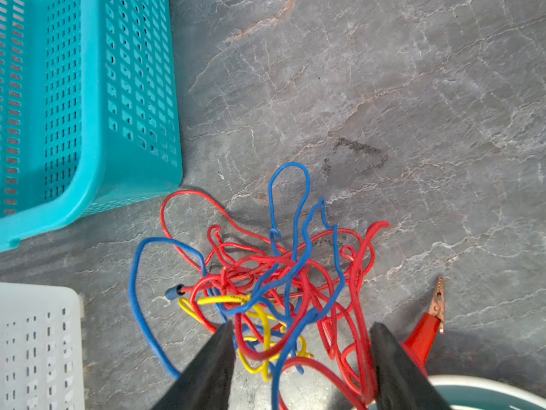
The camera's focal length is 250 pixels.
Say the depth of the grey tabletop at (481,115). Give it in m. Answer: 0.157 m
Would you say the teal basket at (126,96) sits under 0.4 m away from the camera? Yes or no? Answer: yes
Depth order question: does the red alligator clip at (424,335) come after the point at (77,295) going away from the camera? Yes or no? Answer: no
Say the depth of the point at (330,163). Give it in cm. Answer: 19.3 cm
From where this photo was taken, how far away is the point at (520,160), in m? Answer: 0.147 m
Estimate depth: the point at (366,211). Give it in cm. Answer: 18.0 cm
